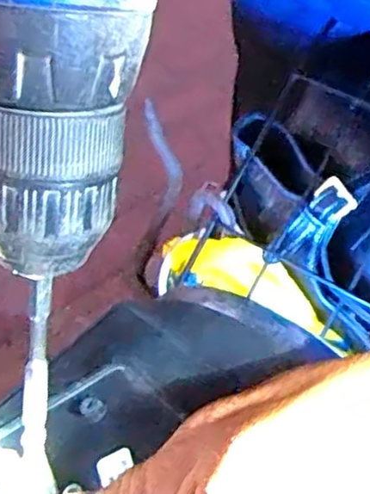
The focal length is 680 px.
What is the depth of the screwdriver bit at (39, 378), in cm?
20.6
